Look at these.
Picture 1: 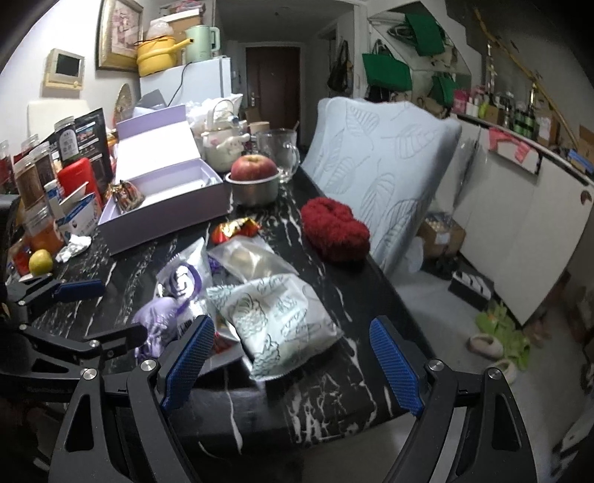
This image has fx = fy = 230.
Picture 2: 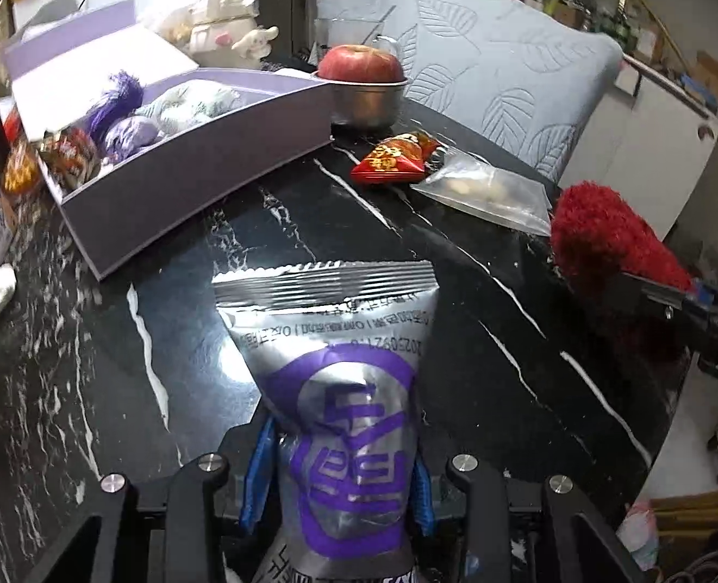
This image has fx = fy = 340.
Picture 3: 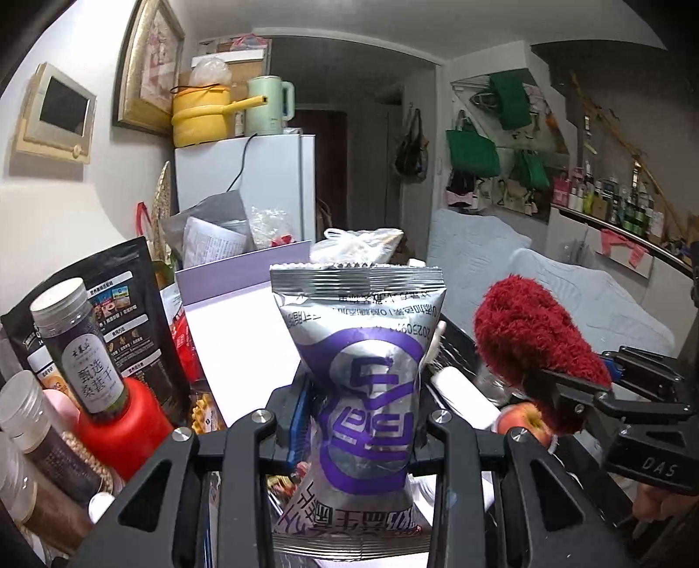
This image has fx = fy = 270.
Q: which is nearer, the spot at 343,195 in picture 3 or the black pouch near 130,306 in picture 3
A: the black pouch near 130,306 in picture 3
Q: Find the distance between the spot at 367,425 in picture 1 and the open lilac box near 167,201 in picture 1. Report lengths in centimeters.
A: 36.6 cm
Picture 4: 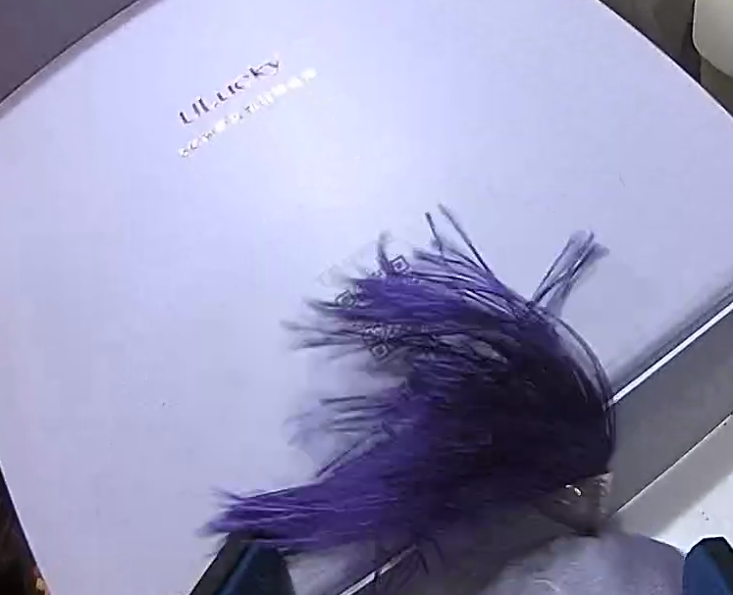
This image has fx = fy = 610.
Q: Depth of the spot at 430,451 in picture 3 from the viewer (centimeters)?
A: 6.6 cm
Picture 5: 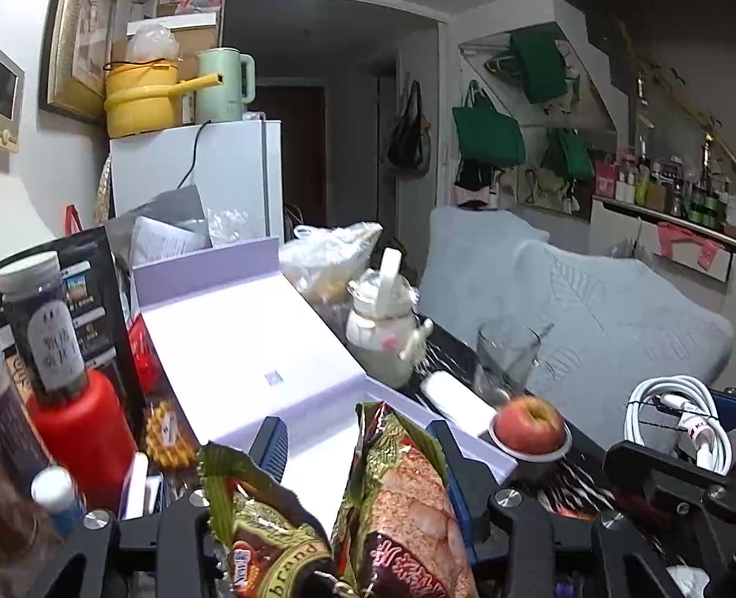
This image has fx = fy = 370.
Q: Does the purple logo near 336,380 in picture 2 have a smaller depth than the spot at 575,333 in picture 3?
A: yes
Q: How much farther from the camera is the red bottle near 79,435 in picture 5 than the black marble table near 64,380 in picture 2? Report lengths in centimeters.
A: 9.8 cm
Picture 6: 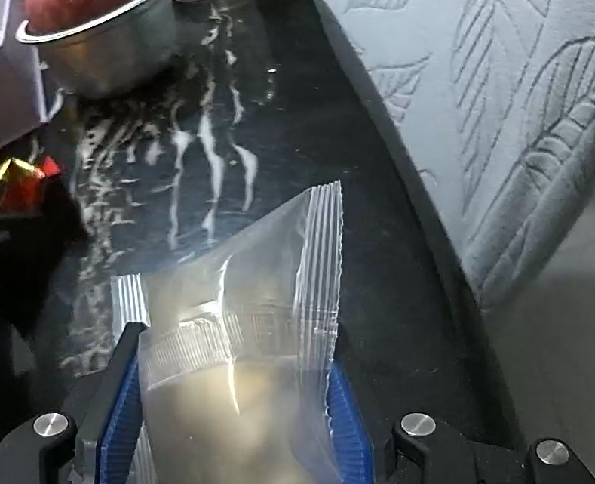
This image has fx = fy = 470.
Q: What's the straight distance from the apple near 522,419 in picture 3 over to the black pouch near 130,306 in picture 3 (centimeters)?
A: 47.4 cm
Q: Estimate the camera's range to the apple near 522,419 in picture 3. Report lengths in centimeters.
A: 24.3 cm
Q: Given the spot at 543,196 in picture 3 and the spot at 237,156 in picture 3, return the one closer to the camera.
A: the spot at 237,156 in picture 3
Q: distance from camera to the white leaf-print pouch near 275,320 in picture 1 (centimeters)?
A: 16.0 cm
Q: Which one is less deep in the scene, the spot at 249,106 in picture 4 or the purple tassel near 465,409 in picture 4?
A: the purple tassel near 465,409 in picture 4
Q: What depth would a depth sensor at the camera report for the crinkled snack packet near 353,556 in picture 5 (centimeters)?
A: 5.8 cm
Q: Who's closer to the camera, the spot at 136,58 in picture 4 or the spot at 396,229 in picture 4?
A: the spot at 396,229 in picture 4
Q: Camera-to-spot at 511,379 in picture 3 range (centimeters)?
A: 12.1 cm
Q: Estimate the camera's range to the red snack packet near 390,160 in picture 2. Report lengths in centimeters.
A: 20.9 cm
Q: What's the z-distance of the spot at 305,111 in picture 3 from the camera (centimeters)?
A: 301.7 cm
